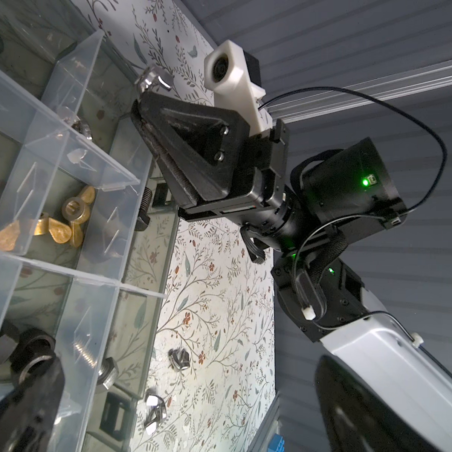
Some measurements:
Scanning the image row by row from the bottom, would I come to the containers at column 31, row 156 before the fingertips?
Nope
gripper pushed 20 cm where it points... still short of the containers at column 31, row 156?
Nope
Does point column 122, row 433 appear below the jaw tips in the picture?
Yep
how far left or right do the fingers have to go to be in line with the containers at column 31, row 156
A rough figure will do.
Left: 10 cm
